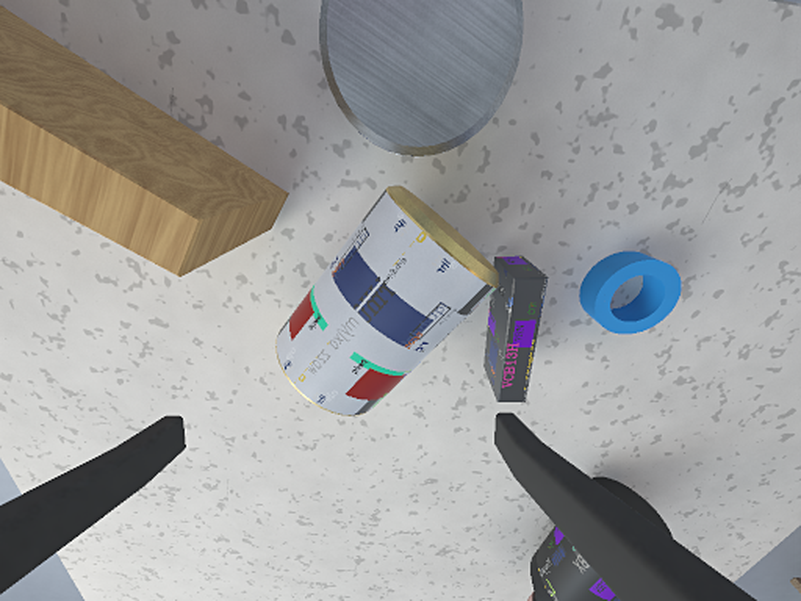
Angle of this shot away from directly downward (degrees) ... 25°
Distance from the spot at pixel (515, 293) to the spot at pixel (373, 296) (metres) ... 0.081 m
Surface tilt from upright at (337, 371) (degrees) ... 83°
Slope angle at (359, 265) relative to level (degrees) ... 47°
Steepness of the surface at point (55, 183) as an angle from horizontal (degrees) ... 0°
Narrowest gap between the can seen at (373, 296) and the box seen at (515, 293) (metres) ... 0.009 m
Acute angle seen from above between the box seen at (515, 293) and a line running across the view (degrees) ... 88°
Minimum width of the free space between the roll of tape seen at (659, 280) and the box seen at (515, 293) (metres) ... 0.042 m
